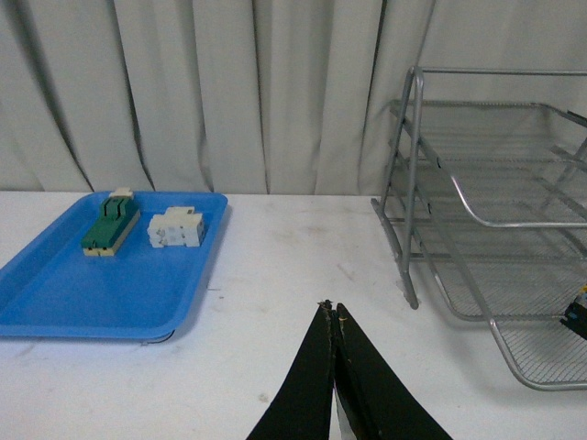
Please report the distance between the lens and the white component at (176, 226).
[A] 28 cm [B] 55 cm
=> B
depth of the rack at (410, 192)
[A] 88 cm [B] 47 cm [C] 13 cm [D] 25 cm
=> B
I need the actual distance from the green-topped block at (111, 225) to the white component at (176, 226), not the on-screen one.
[A] 20 cm [B] 11 cm
=> B
quick q: the green-topped block at (111, 225) under 30 cm from the cam?
[A] No [B] Yes
=> A
What's the distance from my viewpoint to the spot at pixel (206, 209)?
[A] 65 cm [B] 18 cm [C] 34 cm
=> A
Camera distance of the spot at pixel (540, 412)?
[A] 35 cm [B] 25 cm [C] 13 cm [D] 18 cm
=> A
